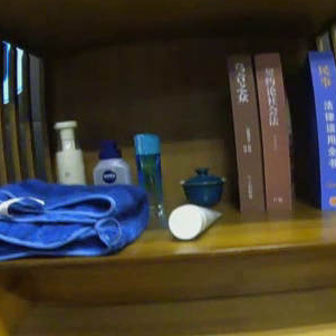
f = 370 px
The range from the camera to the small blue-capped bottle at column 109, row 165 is 58.5cm.
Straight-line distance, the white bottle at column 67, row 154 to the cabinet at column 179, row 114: 22.7cm.
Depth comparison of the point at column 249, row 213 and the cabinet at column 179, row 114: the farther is the cabinet at column 179, row 114.
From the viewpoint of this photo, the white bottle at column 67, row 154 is 56.6cm away.
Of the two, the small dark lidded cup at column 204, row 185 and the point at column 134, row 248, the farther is the small dark lidded cup at column 204, row 185.
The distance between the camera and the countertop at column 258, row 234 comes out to 37.7cm.
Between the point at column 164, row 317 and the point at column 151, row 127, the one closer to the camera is the point at column 164, row 317.
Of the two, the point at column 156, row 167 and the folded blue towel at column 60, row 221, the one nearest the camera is the folded blue towel at column 60, row 221.
